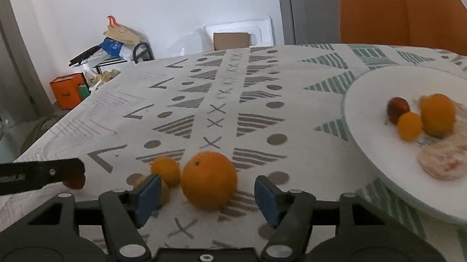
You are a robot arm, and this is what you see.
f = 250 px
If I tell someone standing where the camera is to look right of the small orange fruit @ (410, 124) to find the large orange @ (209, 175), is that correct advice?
no
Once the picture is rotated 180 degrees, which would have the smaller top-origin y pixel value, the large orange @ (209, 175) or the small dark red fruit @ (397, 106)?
the large orange
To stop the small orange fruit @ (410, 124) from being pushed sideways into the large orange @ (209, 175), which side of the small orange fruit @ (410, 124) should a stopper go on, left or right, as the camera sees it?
left
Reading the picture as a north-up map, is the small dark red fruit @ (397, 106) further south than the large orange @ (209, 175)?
no
